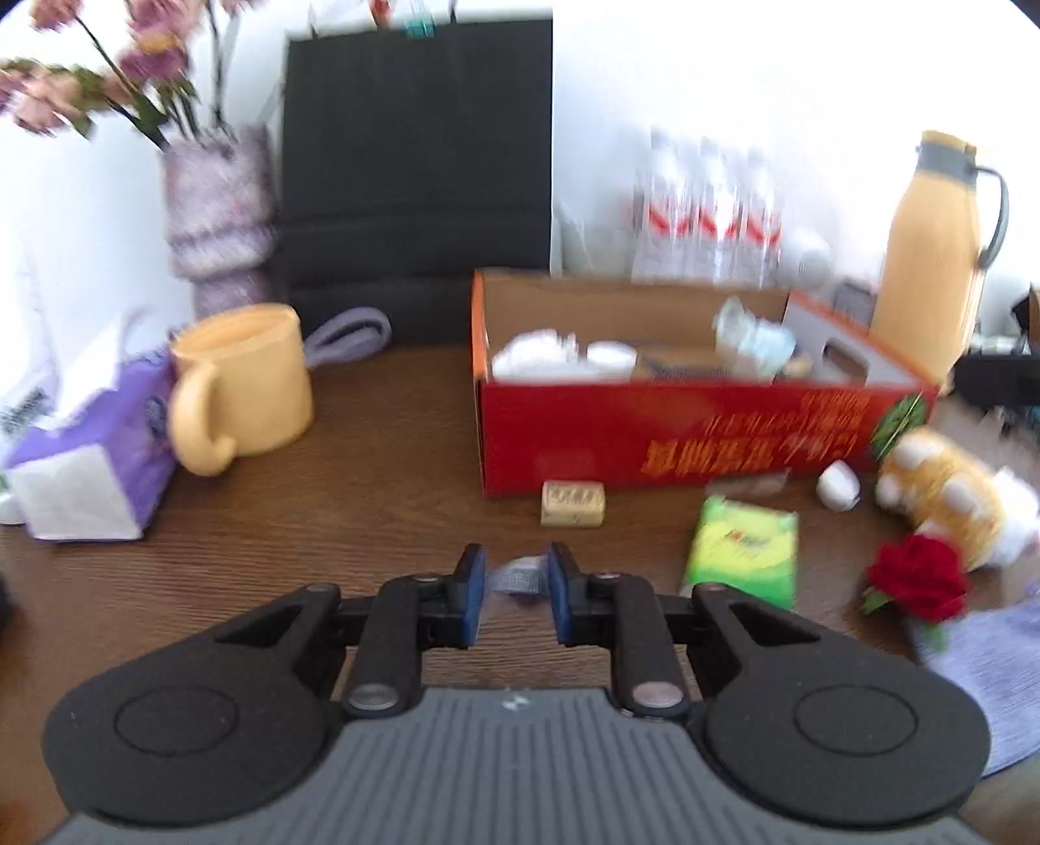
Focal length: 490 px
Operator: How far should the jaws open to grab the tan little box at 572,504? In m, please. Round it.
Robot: around 0.03 metres
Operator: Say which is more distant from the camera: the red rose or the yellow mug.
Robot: the yellow mug
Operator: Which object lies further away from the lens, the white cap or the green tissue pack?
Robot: the white cap
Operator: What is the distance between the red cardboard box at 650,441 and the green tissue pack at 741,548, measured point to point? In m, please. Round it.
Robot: around 0.08 metres
